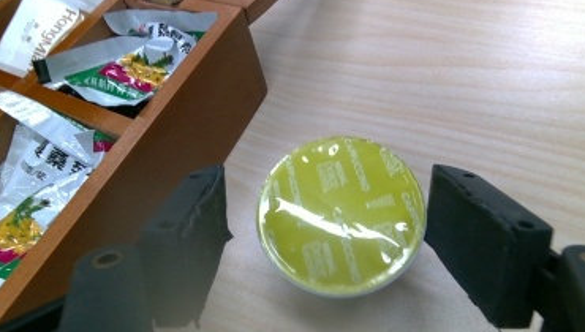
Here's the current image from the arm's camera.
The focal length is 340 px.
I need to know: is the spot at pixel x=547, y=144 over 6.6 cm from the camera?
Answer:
yes
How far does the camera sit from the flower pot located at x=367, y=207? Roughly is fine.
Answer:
I don't see any flower pot in this image.
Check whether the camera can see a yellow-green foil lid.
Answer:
yes
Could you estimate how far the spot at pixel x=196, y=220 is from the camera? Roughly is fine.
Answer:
about 8 cm
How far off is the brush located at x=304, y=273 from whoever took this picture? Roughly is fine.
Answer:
This image doesn't seem to have a brush in it.
